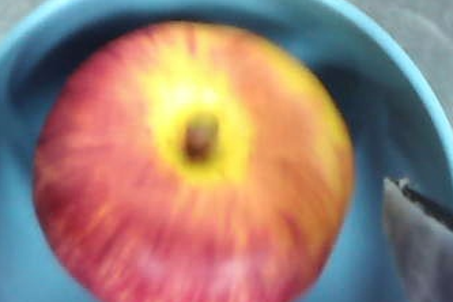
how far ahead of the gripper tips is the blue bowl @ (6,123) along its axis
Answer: around 0.029 m
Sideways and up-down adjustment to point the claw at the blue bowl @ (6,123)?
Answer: left by 0.045 m and up by 0.004 m
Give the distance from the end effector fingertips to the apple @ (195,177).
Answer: around 0.007 m
